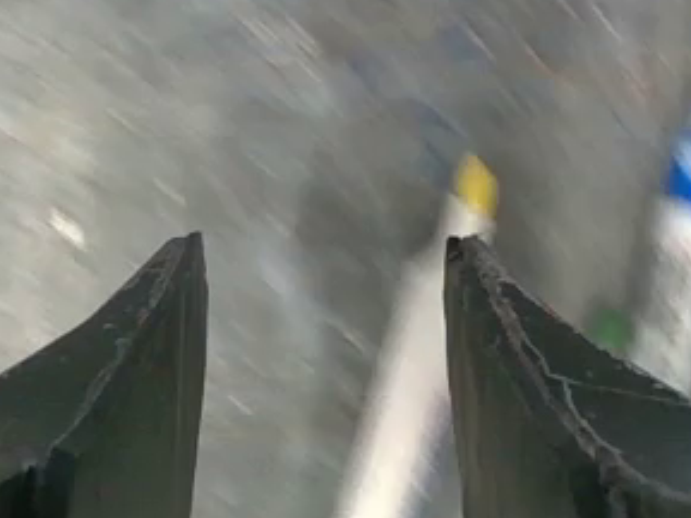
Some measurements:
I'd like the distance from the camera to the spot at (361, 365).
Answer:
About 19.1 centimeters.
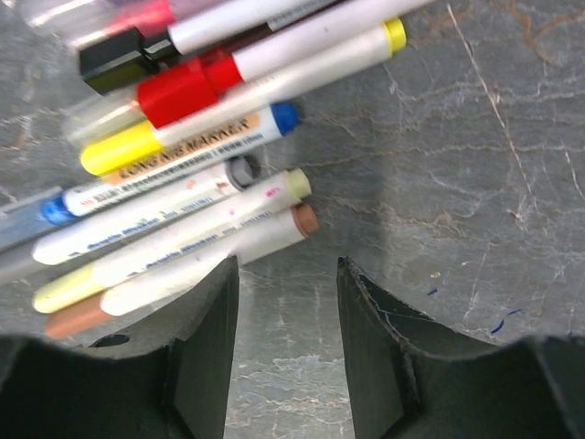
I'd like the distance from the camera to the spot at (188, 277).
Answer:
About 15.7 centimeters.
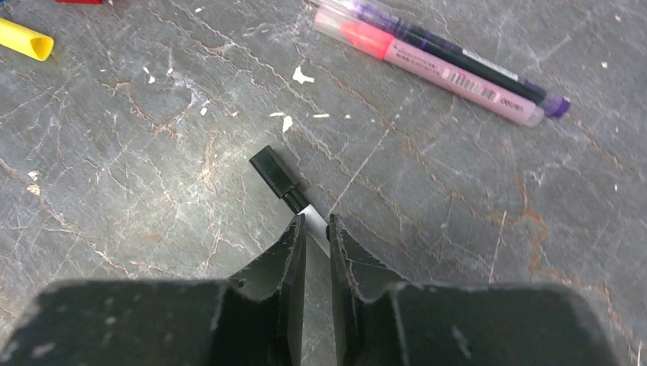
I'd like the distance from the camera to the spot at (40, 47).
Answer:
About 16.1 centimeters.
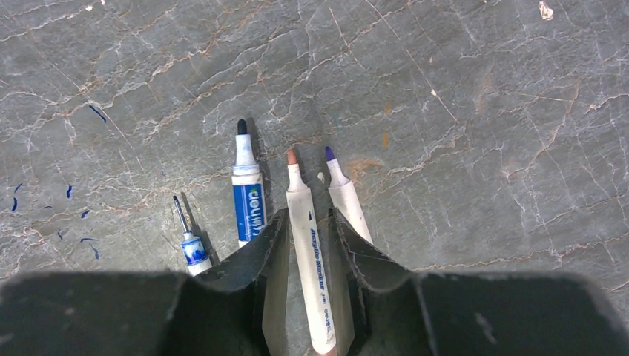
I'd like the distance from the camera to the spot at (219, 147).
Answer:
About 16.3 centimeters.
